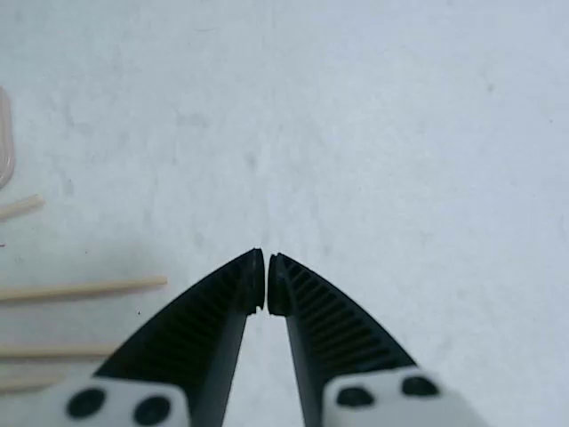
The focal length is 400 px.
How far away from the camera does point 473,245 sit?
251mm

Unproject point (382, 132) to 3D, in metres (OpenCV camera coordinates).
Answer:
(0.061, -0.055, 0.271)

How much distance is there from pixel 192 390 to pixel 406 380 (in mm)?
43

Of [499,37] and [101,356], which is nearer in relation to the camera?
[101,356]

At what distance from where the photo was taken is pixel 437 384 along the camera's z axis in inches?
3.12

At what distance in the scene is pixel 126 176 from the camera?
9.19 inches

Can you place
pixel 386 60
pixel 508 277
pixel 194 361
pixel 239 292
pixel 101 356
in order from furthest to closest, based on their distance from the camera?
pixel 386 60
pixel 508 277
pixel 101 356
pixel 239 292
pixel 194 361

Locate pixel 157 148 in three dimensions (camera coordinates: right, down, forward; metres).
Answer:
(-0.081, -0.040, 0.243)

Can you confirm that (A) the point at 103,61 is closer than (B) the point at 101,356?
No

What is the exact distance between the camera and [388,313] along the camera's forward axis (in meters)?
0.227

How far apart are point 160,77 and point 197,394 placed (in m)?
0.230

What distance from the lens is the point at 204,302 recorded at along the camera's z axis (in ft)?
0.357

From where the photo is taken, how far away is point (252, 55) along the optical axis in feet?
0.914

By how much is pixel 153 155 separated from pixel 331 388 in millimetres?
198

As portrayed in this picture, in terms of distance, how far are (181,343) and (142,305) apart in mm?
129

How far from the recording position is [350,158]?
26.0cm

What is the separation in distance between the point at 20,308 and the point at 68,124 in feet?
0.353

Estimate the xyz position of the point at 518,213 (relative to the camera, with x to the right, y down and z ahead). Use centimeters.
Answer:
(14.8, 0.0, 26.4)

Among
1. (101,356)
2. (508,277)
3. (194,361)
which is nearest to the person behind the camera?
(194,361)

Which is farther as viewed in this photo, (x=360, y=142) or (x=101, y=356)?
(x=360, y=142)

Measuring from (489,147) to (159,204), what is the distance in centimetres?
22.3

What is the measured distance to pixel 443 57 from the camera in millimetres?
304

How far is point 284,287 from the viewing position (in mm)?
124
